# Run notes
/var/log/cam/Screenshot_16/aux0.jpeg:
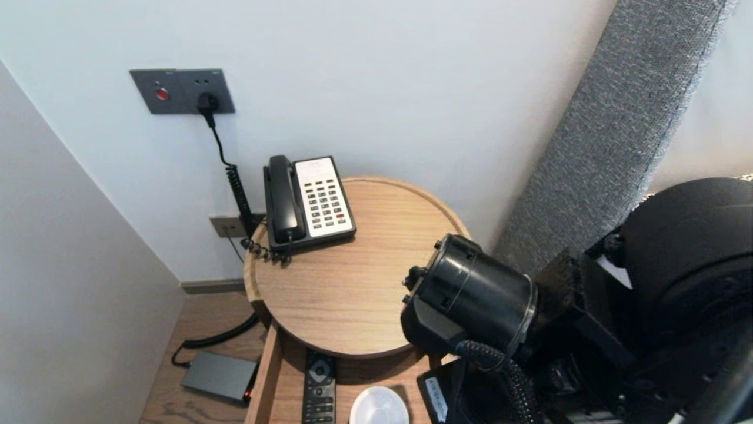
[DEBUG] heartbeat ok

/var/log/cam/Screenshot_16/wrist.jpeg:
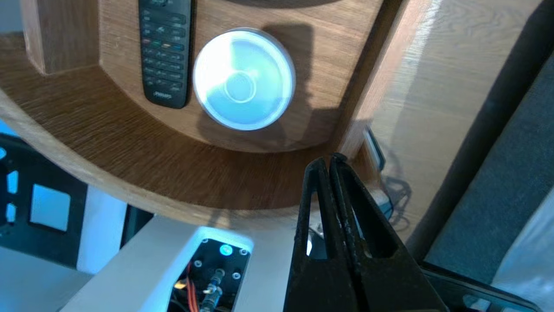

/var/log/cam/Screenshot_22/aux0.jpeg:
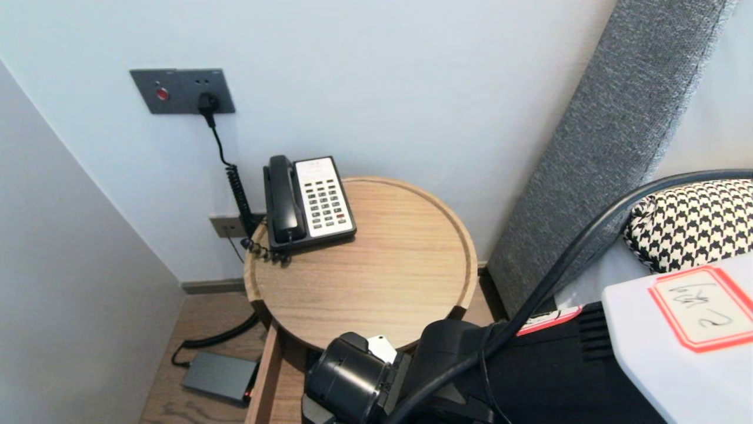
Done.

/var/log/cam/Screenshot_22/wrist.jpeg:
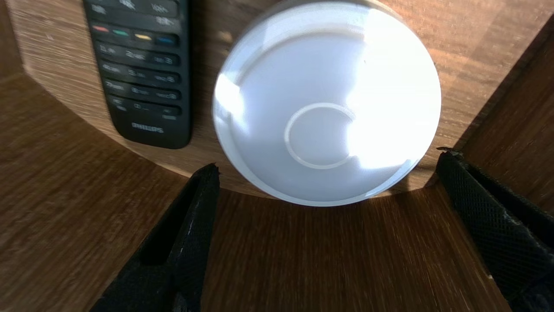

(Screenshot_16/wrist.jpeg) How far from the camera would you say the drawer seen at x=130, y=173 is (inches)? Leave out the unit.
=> 9.2
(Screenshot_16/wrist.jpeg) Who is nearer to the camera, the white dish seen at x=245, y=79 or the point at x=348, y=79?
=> white dish seen at x=245, y=79
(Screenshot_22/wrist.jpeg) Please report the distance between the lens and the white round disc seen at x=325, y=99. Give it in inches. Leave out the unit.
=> 3.6
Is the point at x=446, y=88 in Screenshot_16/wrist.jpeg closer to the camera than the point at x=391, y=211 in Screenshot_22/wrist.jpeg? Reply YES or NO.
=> NO.
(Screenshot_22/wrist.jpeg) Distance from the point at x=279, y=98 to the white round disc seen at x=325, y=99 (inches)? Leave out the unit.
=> 0.6
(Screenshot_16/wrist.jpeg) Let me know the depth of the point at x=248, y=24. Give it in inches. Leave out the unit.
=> 10.2
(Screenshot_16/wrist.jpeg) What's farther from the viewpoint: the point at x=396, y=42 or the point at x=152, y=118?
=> point at x=152, y=118
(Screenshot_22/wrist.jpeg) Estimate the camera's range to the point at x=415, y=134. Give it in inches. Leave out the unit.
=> 3.9
